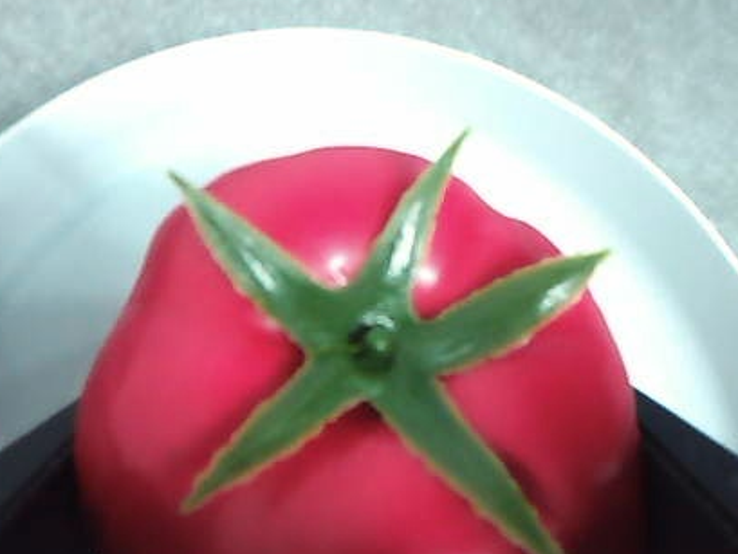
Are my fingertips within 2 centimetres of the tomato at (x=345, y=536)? no
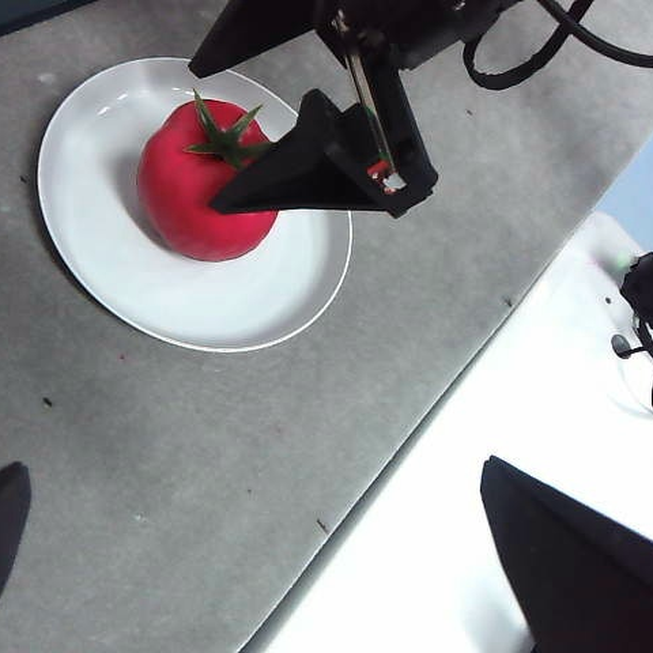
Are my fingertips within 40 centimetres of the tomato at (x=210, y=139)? yes
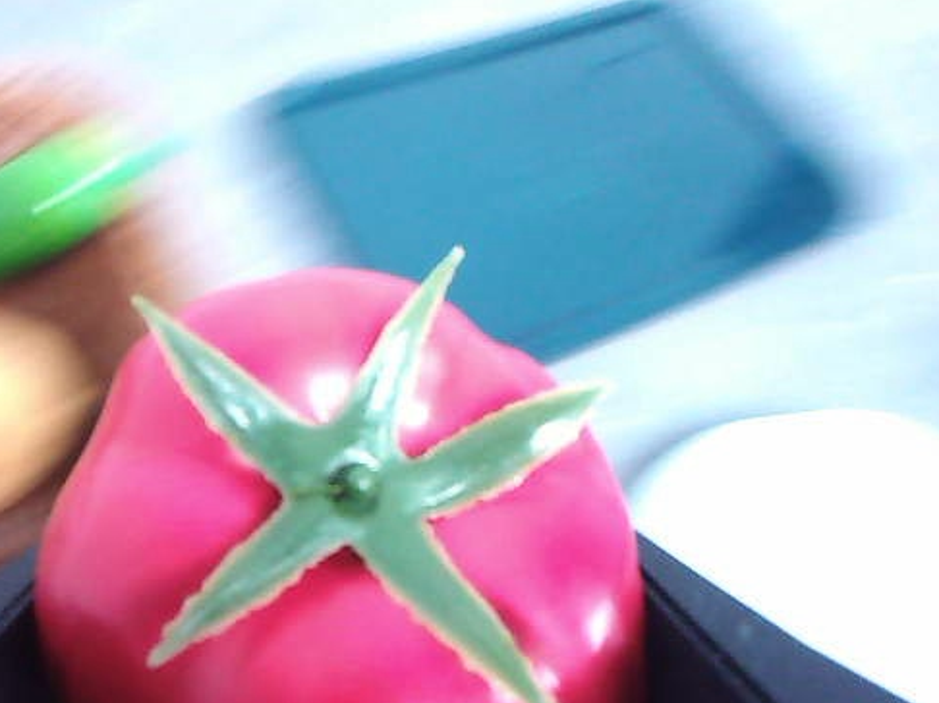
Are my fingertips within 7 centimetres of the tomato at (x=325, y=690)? yes
